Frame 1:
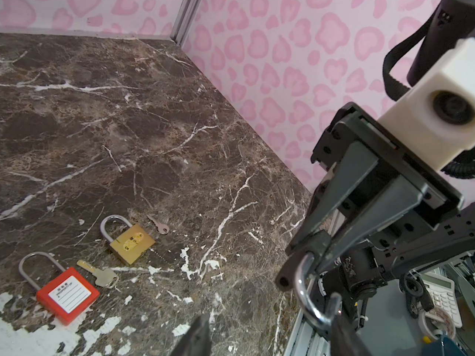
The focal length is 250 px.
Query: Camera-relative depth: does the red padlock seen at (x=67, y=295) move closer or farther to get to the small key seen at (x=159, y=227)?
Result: farther
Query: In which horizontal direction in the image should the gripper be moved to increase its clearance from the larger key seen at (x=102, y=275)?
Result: right
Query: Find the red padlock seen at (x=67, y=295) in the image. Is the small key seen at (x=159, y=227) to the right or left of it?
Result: right
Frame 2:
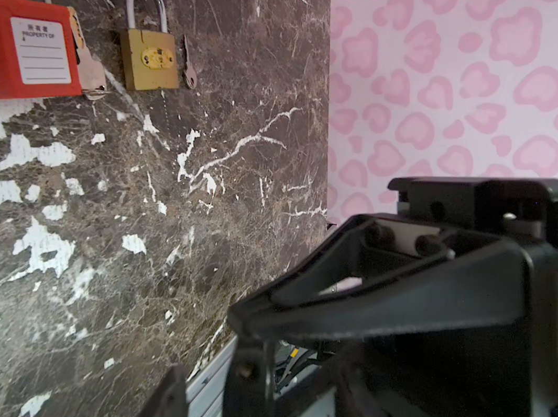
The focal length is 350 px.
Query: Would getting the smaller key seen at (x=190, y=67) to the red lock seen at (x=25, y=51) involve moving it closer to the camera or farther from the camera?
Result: closer
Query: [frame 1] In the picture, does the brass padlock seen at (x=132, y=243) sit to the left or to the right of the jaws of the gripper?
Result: left
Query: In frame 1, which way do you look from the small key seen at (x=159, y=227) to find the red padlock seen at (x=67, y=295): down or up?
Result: down
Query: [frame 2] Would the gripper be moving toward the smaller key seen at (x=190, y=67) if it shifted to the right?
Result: No.
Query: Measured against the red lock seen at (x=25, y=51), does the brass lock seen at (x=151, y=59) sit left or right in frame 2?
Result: right
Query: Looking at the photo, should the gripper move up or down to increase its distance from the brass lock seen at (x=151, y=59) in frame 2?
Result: down
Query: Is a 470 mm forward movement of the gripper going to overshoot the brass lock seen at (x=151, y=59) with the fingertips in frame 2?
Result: Yes.
